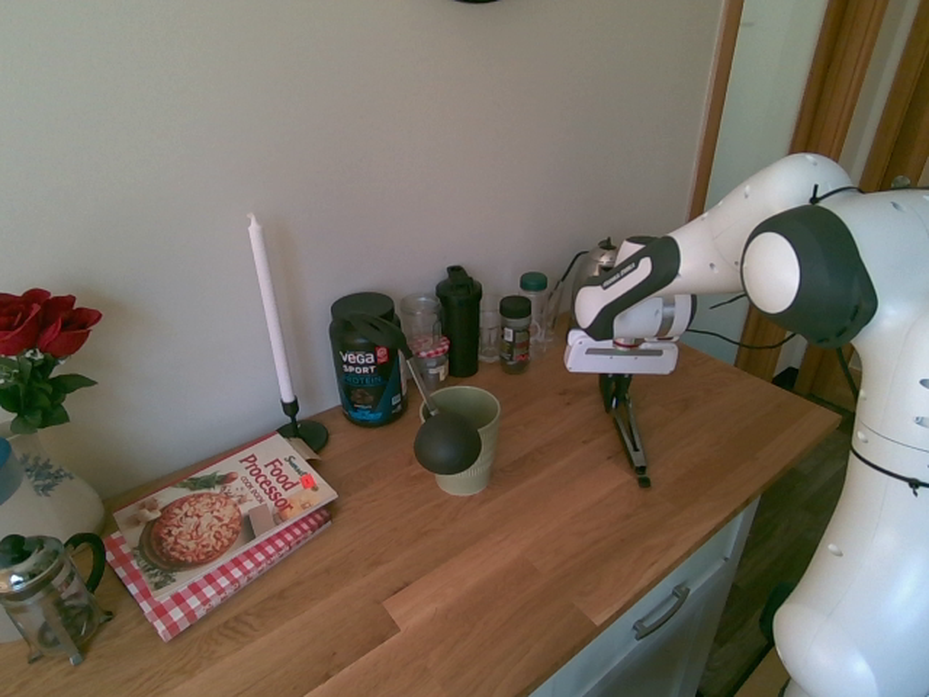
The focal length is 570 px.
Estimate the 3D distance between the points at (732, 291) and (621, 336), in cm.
20.8
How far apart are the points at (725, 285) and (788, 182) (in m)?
0.145
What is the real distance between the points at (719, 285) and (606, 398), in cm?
45.1
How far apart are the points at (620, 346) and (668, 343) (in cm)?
8.3
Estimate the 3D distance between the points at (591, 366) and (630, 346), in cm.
7.9
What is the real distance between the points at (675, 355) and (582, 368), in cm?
16.2
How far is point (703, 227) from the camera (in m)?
0.646
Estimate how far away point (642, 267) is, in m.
0.717
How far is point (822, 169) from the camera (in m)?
0.530
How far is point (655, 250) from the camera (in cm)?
69.2
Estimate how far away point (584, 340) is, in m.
0.998
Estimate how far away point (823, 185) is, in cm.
52.5
